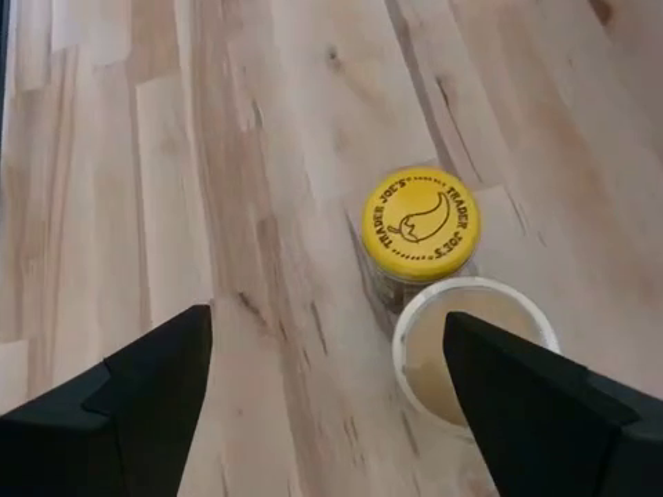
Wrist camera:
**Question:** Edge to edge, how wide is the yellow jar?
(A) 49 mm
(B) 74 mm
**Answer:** A

